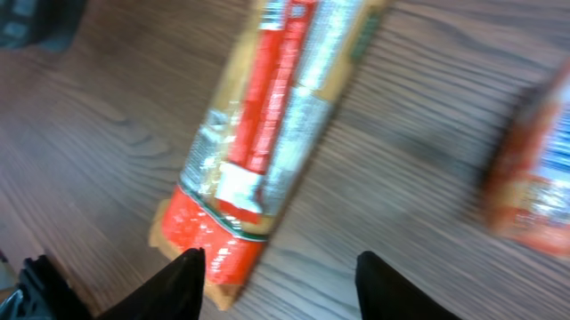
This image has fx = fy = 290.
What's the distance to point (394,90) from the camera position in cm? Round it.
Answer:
18 cm
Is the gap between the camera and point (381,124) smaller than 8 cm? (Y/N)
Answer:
N
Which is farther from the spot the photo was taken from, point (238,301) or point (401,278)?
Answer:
Point (238,301)
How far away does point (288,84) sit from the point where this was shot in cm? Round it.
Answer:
17 cm
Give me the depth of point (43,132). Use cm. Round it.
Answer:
36 cm
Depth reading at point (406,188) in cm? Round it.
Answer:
17 cm
